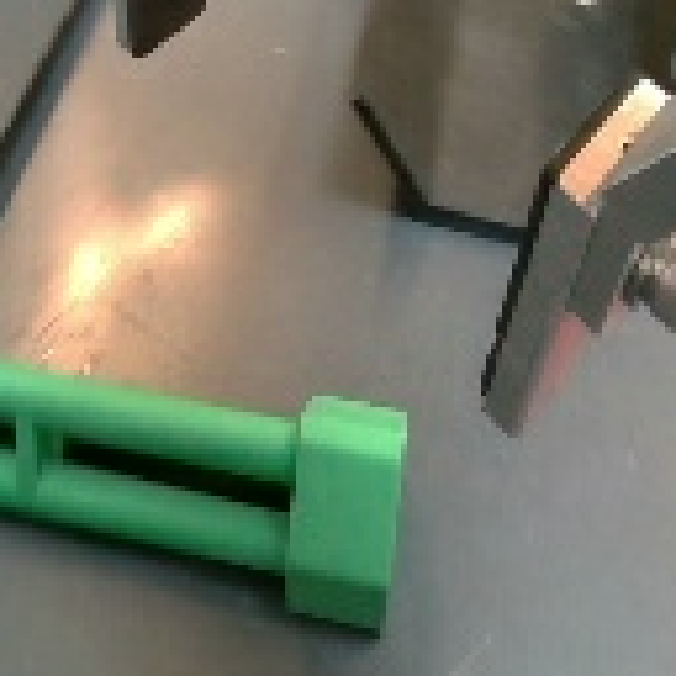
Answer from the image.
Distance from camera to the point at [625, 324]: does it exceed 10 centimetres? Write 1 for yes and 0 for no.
1
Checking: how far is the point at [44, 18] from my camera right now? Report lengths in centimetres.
30.5 centimetres
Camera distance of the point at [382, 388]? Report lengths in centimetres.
25.1 centimetres
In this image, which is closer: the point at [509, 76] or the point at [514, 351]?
the point at [514, 351]
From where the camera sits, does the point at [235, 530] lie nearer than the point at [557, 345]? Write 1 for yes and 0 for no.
0
